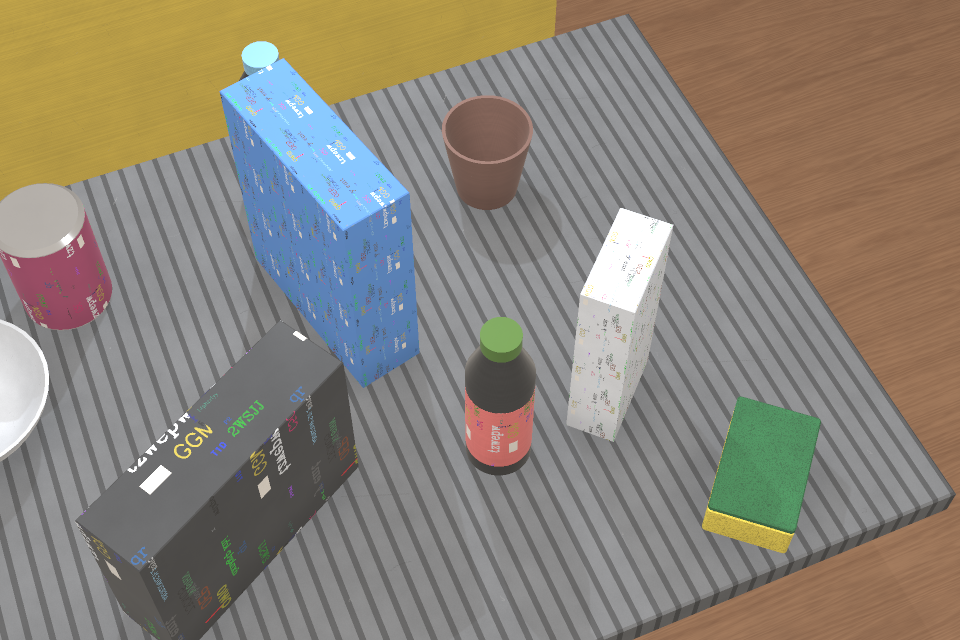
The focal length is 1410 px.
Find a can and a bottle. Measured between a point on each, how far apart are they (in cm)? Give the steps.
Can: at (53, 256), depth ≈ 109.1 cm
Bottle: at (499, 399), depth ≈ 100.5 cm
Gap in the image plane ≈ 36.1 cm
Depth gap = 109.1 − 100.5 = 8.6 cm
Distance = √(gap in the image plane² + depth gap²) = √(36.1² + 8.6²) = 37.1 cm
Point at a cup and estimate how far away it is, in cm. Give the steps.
Pixel: (487, 140)
Opposite edges: (466, 203), (496, 96)
Apparent size = √((496 − 466)² + (203 − 96)²) = 111 px
Real size ≈ 9.7 cm
Distance = focal length × real size / apparent size = 1410 × 9.7 / 111 = 123.2 cm
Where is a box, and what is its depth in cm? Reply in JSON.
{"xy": [617, 322], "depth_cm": 98.2}
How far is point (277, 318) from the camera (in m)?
1.18
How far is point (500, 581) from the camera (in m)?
1.05
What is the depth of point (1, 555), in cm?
106.0
